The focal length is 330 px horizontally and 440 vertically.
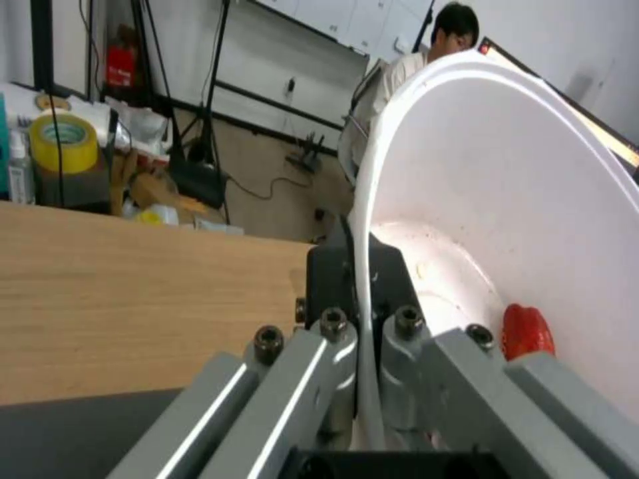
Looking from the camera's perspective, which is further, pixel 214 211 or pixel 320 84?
pixel 320 84

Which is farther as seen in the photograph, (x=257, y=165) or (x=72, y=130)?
(x=257, y=165)

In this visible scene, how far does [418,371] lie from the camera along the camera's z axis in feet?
0.294

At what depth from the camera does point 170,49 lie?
94.93 inches

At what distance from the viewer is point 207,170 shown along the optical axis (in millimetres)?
1995

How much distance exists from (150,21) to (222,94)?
66.0cm

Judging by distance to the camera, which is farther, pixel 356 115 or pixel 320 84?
pixel 320 84

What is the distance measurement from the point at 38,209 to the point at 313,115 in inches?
107.81

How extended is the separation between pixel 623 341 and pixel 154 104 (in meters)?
2.573

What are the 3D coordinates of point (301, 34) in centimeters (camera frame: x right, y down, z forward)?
(-14.8, -127.4, 269.0)

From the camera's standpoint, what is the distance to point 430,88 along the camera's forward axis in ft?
0.532

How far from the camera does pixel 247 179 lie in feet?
8.114

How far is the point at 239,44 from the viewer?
2556 mm

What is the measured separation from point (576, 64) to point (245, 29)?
3588mm

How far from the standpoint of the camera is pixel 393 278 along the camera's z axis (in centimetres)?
11.7

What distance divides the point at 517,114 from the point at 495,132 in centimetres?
1.3

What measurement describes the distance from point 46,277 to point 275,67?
257.2 cm

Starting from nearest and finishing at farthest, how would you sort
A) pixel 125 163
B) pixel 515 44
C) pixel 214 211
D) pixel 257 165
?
pixel 125 163 < pixel 214 211 < pixel 257 165 < pixel 515 44

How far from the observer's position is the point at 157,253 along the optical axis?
21.54 inches

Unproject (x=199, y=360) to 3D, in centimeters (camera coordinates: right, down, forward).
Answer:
(-17.1, 13.2, 45.7)

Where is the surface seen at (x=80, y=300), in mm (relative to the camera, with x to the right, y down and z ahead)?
(-328, 65, 438)

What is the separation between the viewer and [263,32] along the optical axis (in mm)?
2576

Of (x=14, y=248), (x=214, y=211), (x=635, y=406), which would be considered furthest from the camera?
(x=214, y=211)
